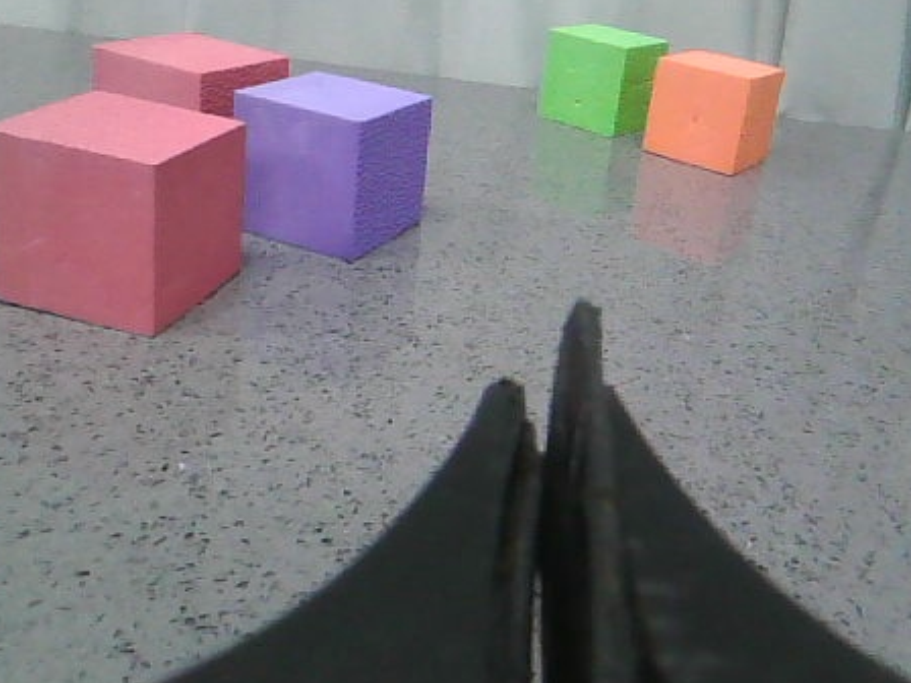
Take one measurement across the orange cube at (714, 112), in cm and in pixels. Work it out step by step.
Physical span ≈ 8.1 cm
Edges: (650, 99), (774, 124)
Span in pixels = sqrt((774 - 650)^2 + (124 - 99)^2) = 126 px
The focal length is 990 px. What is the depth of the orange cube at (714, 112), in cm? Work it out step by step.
Distance = focal length * physical span / span in pixels = 990 * 8.1 / 126 = 63.6 cm
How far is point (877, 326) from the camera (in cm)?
41.9
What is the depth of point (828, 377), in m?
0.37
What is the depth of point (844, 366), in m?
0.38
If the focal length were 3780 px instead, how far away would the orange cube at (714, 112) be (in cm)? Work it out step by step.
Distance = focal length * physical span / span in pixels = 3780 * 8.1 / 126 = 243.0 cm
